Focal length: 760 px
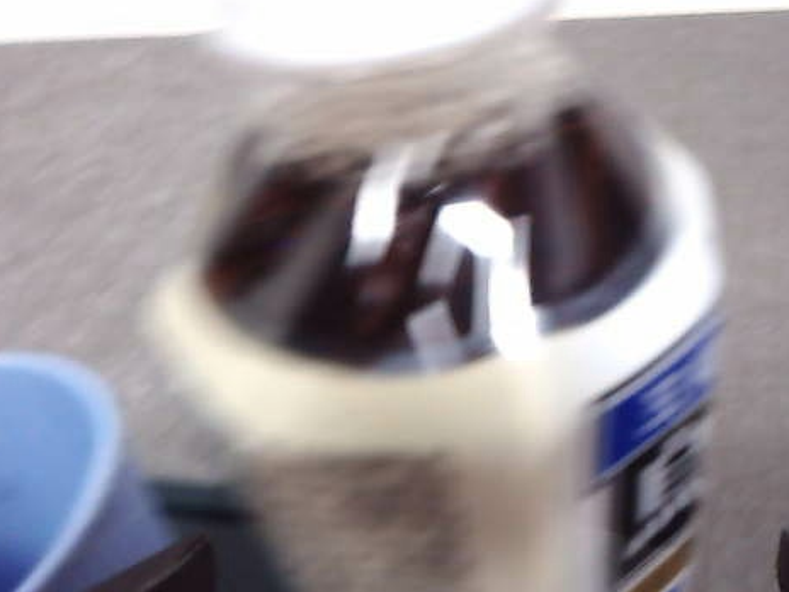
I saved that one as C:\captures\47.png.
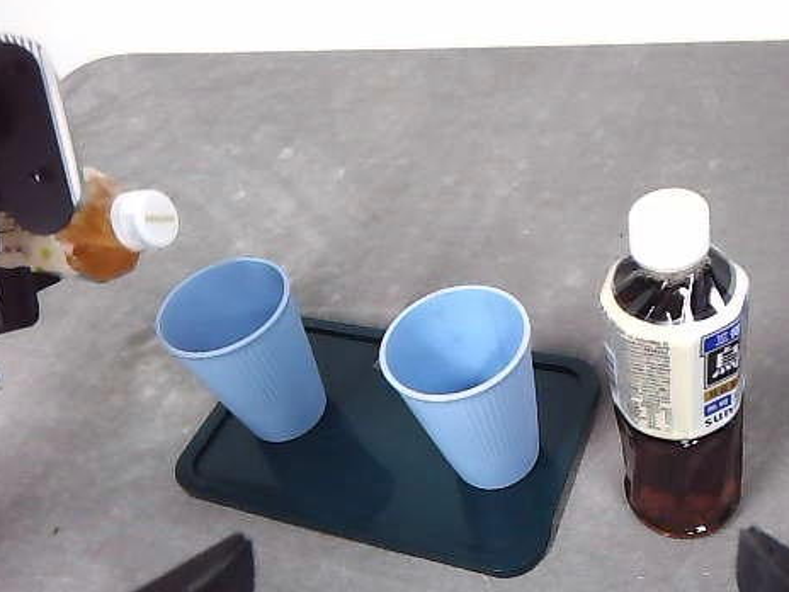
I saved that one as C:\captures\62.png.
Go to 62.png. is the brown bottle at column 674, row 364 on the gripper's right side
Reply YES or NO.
YES.
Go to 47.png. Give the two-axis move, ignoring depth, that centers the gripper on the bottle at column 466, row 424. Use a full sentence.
The lateral and vertical move bringing the gripper in line with the bottle at column 466, row 424 is 0.1in left and 1.8in up.
